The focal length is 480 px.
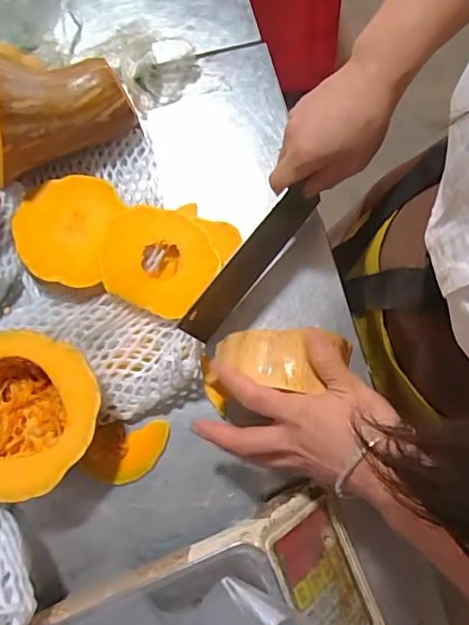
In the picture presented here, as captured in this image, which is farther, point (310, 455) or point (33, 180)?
point (33, 180)

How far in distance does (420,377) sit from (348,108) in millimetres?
222

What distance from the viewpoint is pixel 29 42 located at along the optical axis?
55.2 cm

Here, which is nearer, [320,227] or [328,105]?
[328,105]

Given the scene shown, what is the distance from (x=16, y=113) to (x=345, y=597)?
486 mm

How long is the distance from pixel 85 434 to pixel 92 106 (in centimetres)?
29.9

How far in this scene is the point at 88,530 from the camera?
1.520ft

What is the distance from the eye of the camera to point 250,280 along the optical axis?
48.8 centimetres

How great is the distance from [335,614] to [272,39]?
4.047 feet

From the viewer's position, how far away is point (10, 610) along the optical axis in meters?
0.342

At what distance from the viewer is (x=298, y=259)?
0.489 metres

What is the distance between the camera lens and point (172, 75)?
534 mm

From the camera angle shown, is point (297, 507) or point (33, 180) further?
point (33, 180)

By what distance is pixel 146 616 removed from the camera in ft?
1.115

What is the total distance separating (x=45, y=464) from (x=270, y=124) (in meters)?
0.402

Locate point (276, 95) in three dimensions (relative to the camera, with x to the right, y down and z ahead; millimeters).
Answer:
(47, -244, 526)

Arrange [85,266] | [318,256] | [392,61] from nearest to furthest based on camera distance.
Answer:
1. [392,61]
2. [85,266]
3. [318,256]

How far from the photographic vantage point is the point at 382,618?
16.41 inches

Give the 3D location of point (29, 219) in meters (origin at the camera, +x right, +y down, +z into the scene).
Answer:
(-0.192, -0.089, 0.454)

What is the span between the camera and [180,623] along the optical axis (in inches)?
13.32

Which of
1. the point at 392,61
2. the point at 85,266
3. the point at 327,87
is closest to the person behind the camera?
the point at 392,61

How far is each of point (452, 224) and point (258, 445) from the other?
203 mm

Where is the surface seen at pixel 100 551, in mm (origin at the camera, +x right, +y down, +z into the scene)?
(-122, 217, 459)
